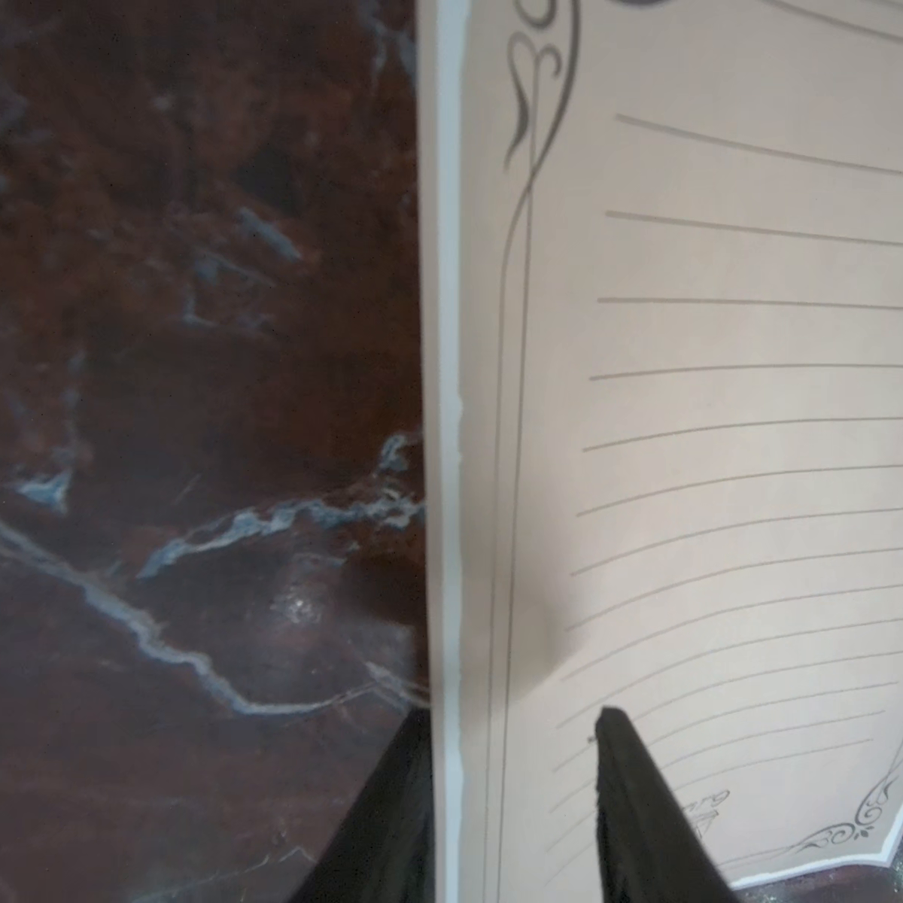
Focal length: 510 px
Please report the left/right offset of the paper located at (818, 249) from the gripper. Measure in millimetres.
56 millimetres right
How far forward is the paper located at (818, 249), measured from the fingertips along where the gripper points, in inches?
About 1.4 inches
